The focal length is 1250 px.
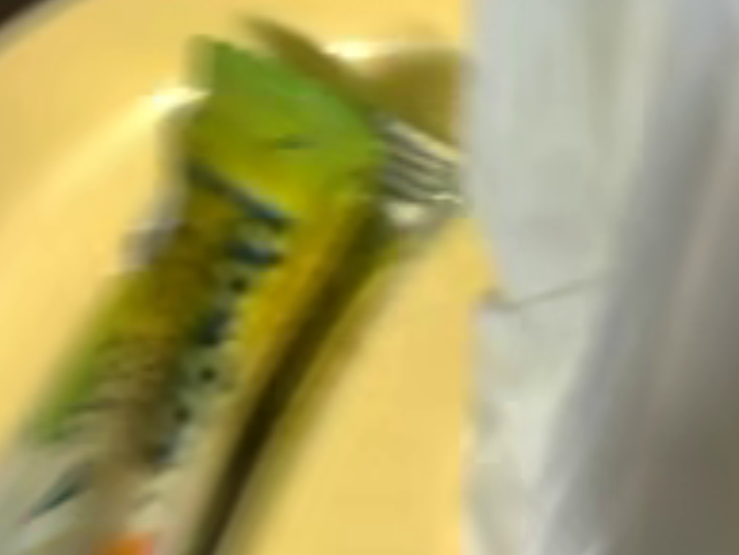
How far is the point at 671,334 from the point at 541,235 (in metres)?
0.020

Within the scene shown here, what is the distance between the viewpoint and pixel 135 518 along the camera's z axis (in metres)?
0.174

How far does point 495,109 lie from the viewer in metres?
0.150

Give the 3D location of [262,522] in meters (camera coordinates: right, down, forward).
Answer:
(-0.014, 0.034, 0.178)

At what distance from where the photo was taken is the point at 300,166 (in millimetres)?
177

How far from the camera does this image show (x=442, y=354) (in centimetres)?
17.6

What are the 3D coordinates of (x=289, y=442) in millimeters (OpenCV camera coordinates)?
(-10, 23, 178)

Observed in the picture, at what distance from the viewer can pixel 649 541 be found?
137 millimetres

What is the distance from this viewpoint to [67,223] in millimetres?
196

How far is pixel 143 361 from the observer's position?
175 mm

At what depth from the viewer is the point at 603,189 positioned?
0.143m

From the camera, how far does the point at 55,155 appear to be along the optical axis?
195mm

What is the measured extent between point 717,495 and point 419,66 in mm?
75

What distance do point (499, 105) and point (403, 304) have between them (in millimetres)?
39

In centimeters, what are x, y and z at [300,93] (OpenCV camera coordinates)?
(-0.8, -2.5, 17.9)
